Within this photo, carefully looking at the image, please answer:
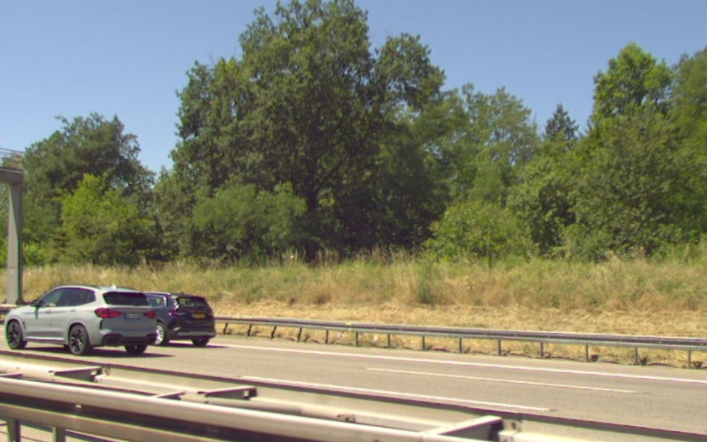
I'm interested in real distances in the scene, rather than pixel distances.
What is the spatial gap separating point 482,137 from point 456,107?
2.83 metres

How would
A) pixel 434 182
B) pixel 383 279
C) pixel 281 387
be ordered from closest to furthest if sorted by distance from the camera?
1. pixel 281 387
2. pixel 383 279
3. pixel 434 182

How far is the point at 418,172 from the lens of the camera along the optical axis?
4721cm

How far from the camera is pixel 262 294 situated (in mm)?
34908

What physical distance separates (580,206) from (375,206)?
14.7 metres

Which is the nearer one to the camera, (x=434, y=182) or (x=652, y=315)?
(x=652, y=315)

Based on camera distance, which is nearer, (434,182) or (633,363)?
(633,363)

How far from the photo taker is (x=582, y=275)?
27290 millimetres

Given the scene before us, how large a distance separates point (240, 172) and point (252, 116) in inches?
171

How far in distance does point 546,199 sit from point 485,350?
57.4ft

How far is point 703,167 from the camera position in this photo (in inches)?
1430

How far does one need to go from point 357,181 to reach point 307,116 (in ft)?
34.9

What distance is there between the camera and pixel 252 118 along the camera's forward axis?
4957cm

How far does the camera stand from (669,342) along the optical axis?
20.9 meters

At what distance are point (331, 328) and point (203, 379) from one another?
1362cm

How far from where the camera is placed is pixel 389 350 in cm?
2653

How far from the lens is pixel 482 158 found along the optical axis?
2073 inches

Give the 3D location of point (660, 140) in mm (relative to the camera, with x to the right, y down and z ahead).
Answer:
(13064, -3330, 36497)

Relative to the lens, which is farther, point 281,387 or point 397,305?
point 397,305

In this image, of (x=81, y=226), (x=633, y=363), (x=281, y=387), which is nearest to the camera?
(x=281, y=387)

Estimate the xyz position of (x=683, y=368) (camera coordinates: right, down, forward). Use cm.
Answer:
(817, 358, 2089)

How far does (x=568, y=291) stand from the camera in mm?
26469

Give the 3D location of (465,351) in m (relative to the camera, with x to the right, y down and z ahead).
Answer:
(3.36, 3.87, 25.20)
